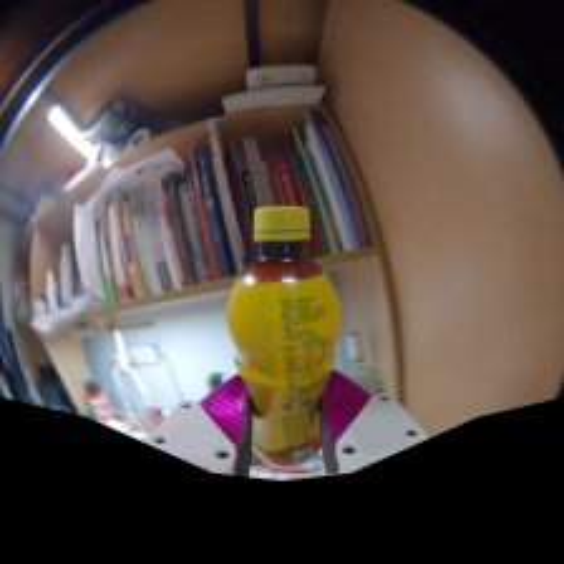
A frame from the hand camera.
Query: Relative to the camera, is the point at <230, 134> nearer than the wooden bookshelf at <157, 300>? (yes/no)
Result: no
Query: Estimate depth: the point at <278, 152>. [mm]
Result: 438 mm
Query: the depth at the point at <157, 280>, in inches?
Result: 15.3 in
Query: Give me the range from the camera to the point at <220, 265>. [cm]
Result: 37.1 cm
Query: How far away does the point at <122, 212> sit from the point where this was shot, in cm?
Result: 37.6 cm
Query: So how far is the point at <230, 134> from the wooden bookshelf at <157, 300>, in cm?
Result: 39.0 cm
